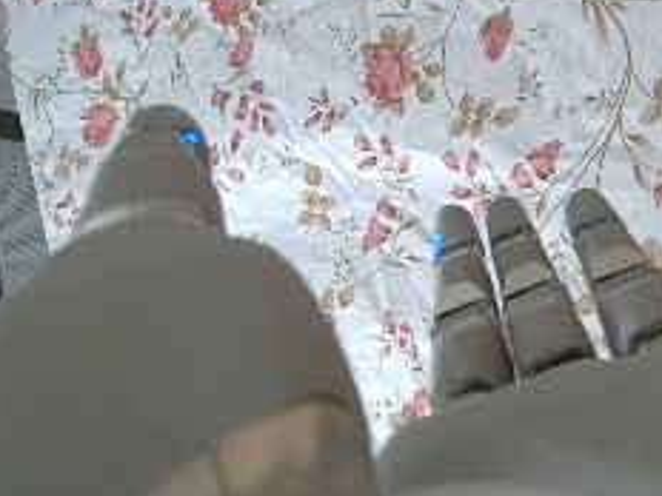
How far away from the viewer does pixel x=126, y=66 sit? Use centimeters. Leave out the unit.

84.1

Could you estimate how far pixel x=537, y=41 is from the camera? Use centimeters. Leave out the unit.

56.8

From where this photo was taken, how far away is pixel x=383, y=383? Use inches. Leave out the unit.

25.3

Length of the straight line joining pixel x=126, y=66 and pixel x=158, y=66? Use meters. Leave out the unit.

0.051

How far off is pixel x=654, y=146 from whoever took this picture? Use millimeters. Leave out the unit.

509

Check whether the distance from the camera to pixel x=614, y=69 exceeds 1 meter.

No.

